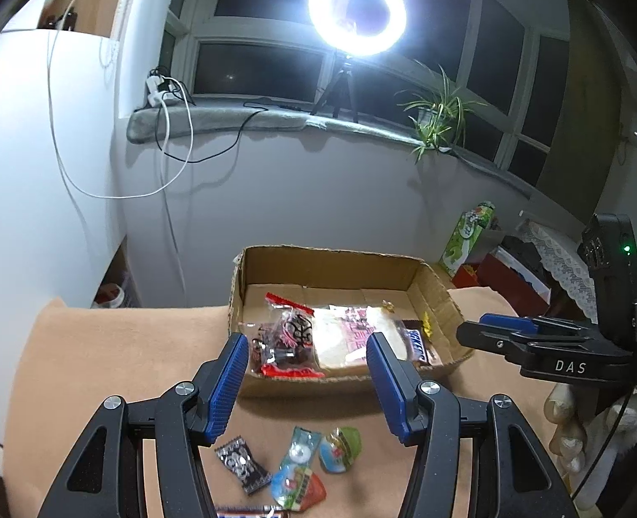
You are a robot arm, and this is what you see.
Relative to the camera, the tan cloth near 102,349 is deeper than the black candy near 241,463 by 45 mm.
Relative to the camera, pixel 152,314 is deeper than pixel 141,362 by 51 mm.
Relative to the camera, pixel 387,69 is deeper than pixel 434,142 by 563 mm.
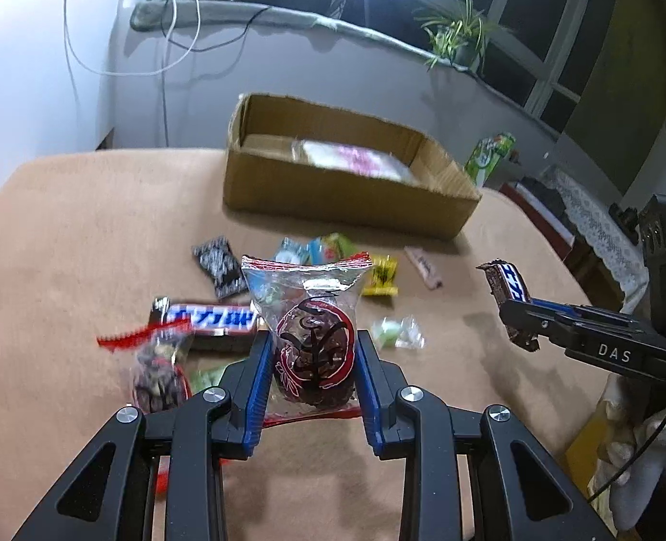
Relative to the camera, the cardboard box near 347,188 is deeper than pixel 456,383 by 44 mm.
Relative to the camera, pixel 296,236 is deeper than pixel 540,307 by 90 mm.
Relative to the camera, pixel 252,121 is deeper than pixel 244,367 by 239 mm.
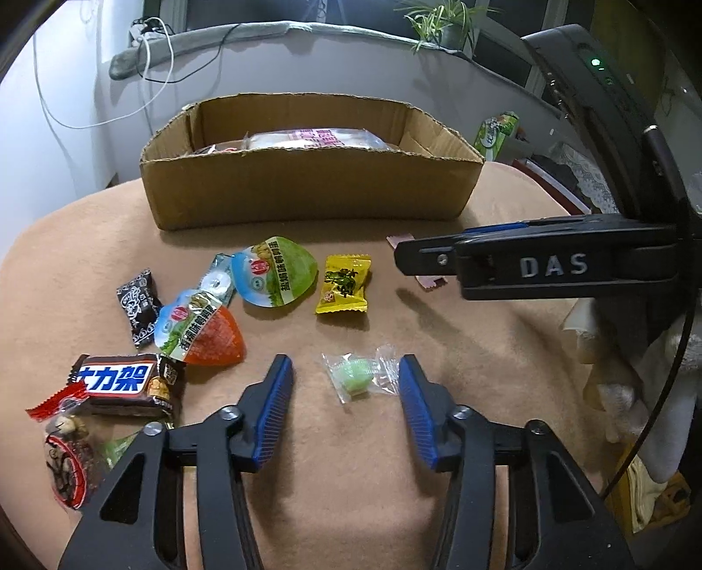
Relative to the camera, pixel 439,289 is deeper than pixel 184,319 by 60 mm.
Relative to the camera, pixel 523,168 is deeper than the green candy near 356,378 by 514 mm.
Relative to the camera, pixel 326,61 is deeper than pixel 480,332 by 312 mm.
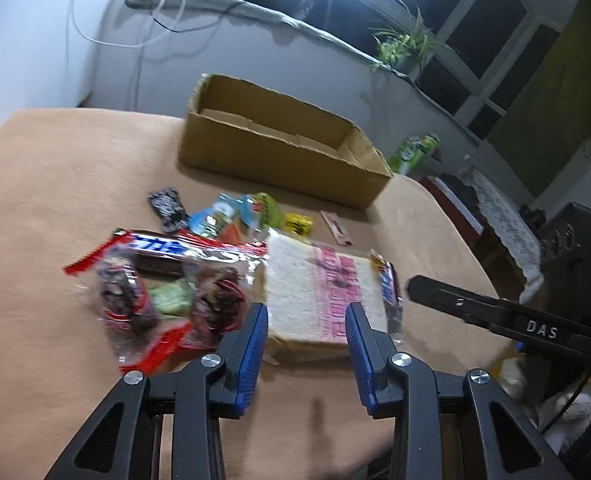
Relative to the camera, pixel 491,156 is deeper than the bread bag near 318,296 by 891 mm.
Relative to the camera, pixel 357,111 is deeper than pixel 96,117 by 575 mm.
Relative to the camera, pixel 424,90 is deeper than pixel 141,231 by 1401 mm.
